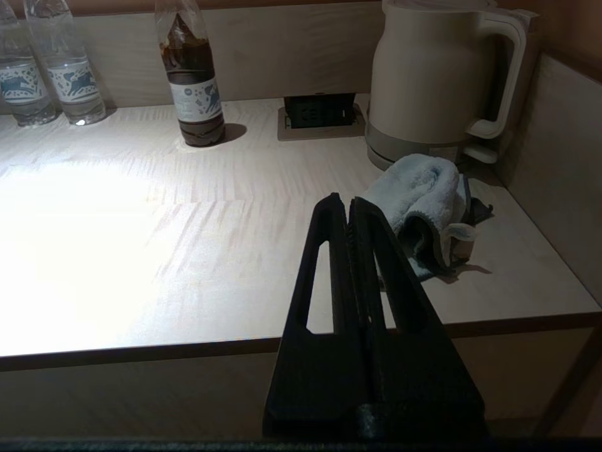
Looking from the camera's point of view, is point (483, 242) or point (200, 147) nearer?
point (483, 242)

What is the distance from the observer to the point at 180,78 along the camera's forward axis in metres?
0.536

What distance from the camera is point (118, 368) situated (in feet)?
1.095

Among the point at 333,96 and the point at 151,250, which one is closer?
the point at 151,250

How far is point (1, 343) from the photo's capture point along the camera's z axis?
33.5 centimetres

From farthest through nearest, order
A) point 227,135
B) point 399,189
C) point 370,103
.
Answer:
point 227,135
point 370,103
point 399,189

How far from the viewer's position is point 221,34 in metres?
0.662

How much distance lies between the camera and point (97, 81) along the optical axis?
0.706m

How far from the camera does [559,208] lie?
36.8 cm

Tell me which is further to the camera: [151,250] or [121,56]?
[121,56]

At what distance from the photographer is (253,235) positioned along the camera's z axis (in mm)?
428

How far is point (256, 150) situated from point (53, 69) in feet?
1.155

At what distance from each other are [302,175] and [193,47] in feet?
0.712

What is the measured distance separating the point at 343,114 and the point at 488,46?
25.7 centimetres

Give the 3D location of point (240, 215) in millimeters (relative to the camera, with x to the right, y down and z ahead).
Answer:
(-68, -12, 458)

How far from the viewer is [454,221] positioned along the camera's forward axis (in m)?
0.351

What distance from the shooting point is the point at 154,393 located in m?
0.355

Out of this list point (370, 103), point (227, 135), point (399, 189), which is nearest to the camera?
point (399, 189)

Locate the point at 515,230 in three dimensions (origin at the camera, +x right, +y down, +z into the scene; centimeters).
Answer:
(22.1, 0.4, 40.4)

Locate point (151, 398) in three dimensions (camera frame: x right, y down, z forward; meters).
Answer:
(-0.132, 0.152, 0.359)

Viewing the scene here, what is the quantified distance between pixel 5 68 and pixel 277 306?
60.9cm

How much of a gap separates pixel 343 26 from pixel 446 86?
30.8 centimetres

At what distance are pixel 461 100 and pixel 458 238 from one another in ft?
0.557
